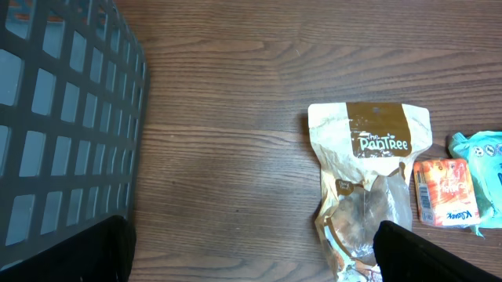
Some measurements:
Query: Would you say the small teal packet near (478, 149) is left or right of the gripper?
Result: right
Query: How deep is the small teal packet near (478, 149) relative to the fingertips, in the gripper's pointing direction (cm)? Digits only.
Result: 19.3
